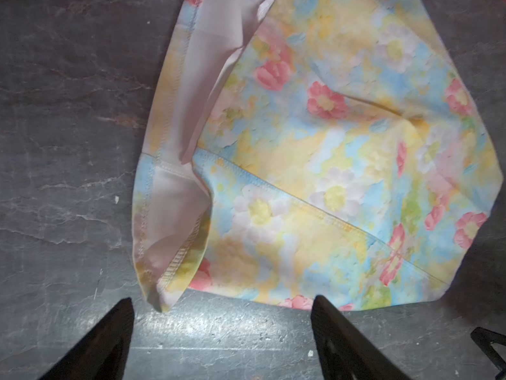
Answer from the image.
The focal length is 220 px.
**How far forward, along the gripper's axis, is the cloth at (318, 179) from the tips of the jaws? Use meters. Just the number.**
0.111

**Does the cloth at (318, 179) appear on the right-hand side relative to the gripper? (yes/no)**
yes

